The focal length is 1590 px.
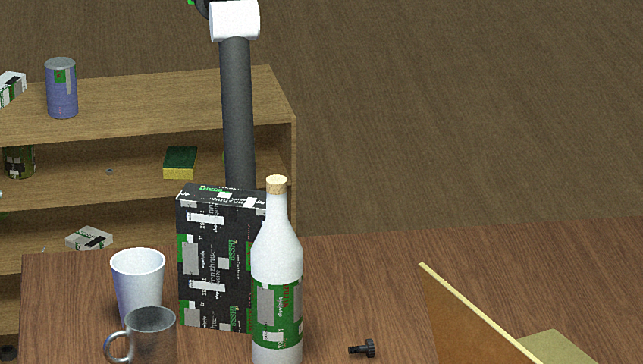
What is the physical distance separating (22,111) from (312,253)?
103.3 cm

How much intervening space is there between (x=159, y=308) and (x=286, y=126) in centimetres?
118.8

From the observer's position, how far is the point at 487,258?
8.736 ft

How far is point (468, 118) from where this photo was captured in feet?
17.39

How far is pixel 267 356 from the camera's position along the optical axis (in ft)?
7.69

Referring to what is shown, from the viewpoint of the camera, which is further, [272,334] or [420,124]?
[420,124]

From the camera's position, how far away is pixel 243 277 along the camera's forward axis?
2.40 meters

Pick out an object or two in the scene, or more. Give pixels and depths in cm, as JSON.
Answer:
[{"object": "cup", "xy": [137, 278], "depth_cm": 238.6}, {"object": "bottle", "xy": [277, 283], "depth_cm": 228.4}]

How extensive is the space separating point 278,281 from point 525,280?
509 millimetres

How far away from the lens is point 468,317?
2.17 meters

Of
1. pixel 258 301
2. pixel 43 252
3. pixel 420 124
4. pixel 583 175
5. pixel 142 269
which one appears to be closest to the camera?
pixel 258 301

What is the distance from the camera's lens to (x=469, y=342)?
221.1 centimetres

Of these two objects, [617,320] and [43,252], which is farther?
[43,252]

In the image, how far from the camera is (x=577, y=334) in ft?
8.05

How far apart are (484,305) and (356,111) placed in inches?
112.34

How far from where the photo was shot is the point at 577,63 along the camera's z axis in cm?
574.1

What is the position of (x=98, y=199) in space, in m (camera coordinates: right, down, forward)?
(-0.479, 0.037, 3.410)

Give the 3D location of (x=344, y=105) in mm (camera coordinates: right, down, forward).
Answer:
(79, -262, 5389)
